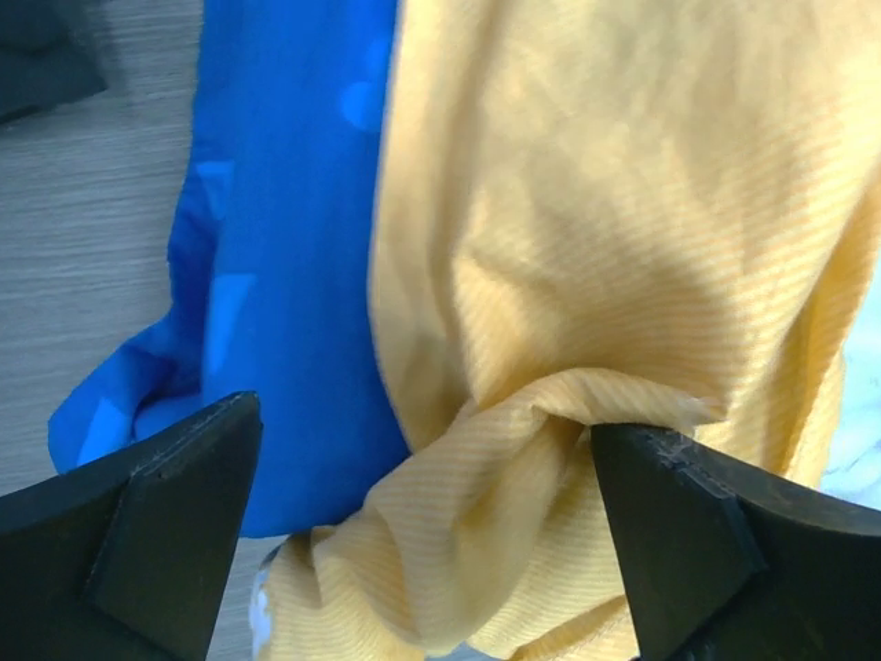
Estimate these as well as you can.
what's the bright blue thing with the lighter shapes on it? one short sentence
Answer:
It's a piece of blue fabric.
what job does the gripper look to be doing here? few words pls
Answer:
handling or sorting cloth
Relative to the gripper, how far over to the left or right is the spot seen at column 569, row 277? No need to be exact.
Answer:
right: 0.03 metres
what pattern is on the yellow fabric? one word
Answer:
striped
